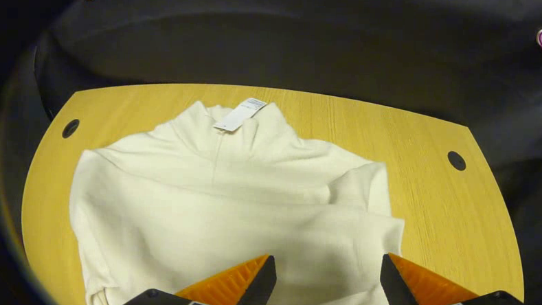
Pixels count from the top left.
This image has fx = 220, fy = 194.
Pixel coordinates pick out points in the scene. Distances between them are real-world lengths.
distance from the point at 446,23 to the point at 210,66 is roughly 17 in
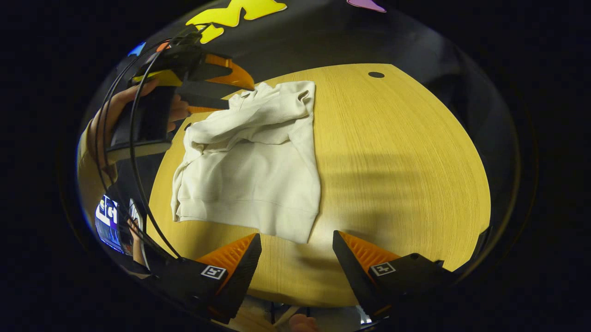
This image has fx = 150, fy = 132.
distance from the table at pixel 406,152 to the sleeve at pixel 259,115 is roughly 12 in
